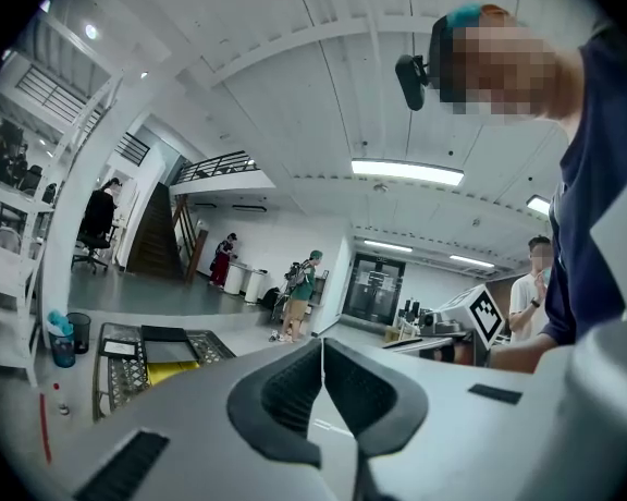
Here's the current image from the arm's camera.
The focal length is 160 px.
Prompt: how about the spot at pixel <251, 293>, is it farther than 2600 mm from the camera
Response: Yes.

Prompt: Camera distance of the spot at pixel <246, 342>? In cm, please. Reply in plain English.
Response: From where the picture was taken, the spot at pixel <246, 342> is about 215.2 cm away.

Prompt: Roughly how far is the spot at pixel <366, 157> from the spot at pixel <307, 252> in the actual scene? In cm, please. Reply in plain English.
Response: Between the spot at pixel <366, 157> and the spot at pixel <307, 252>, the distance is 242.8 cm.

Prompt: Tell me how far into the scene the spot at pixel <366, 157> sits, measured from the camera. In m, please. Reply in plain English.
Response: From the viewpoint of this photo, the spot at pixel <366, 157> is 2.009 m away.

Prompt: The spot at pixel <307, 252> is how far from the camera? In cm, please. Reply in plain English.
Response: The camera is separated from the spot at pixel <307, 252> by 387.2 cm.

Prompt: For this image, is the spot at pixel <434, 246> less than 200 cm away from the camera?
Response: No.

